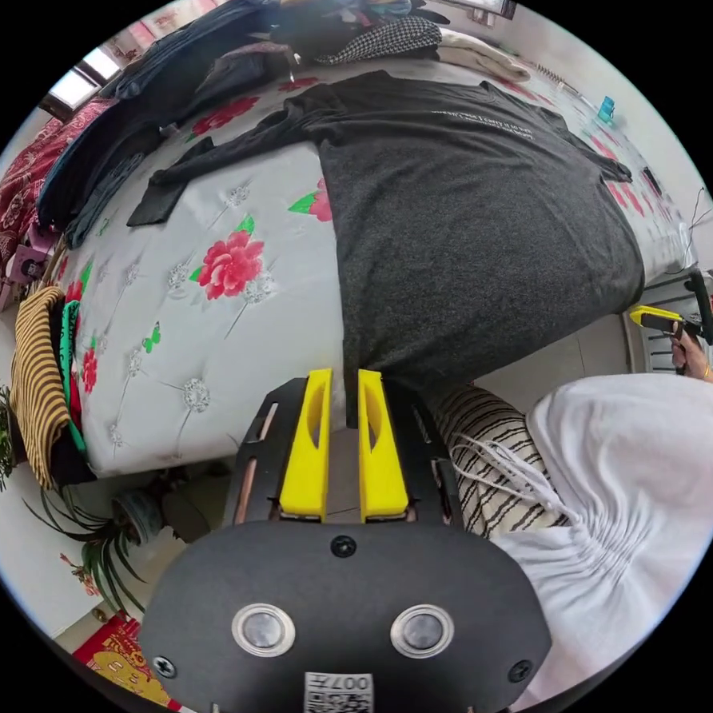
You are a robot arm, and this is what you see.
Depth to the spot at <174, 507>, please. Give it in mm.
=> 756 millimeters
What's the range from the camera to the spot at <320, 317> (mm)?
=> 214 millimeters
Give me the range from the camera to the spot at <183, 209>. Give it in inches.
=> 9.6 inches
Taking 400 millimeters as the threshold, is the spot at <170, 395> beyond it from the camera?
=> no
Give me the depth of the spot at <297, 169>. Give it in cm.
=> 23.7 centimeters
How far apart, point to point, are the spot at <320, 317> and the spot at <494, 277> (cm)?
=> 18.6 centimeters
